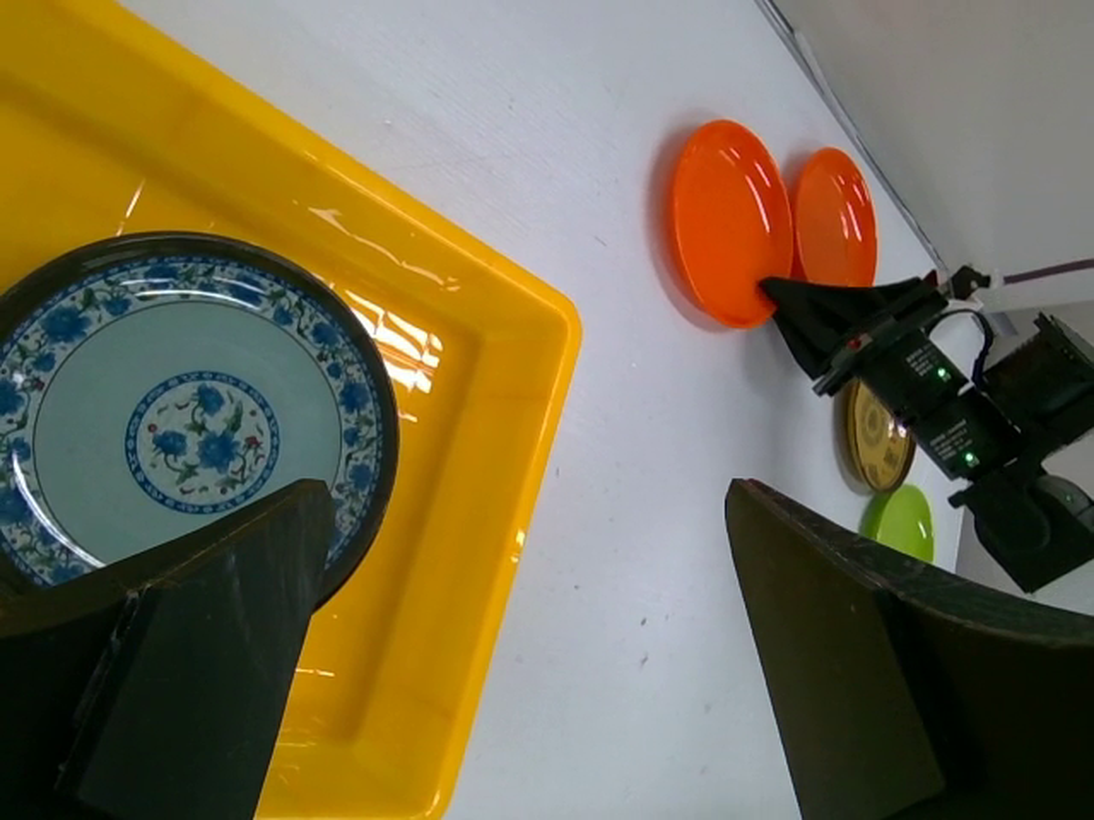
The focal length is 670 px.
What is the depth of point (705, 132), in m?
0.467
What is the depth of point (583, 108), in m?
0.410
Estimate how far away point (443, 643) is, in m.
0.304
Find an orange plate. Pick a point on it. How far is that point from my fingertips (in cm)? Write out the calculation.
Where the fingertips would meet: pixel (525, 492), depth ≈ 14.9 cm
Orange plate: pixel (730, 234), depth ≈ 50.1 cm
Ahead = object depth - fingertip depth = 50.1 - 14.9 = 35.2 cm
Right of the fingertips ≈ 14.0 cm
Down from the fingertips ≈ -15.5 cm
Straight-line distance = √(ahead² + right² + down²) = √(35.2² + 14.0² + (-15.5)²) = 40.9 cm
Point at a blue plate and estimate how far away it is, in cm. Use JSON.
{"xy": [183, 376], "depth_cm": 24.4}
